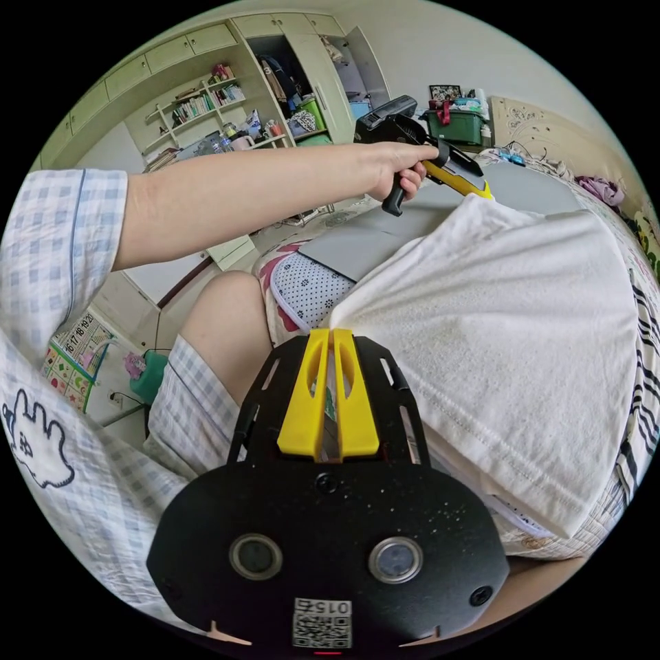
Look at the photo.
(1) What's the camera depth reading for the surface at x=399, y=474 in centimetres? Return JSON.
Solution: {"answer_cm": 4.5}
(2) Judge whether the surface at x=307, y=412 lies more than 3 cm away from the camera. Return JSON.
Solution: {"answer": true}
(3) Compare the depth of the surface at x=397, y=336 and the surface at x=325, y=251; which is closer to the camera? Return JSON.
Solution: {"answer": "surface at x=397, y=336"}
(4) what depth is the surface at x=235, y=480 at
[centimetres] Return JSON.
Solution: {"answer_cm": 4.3}
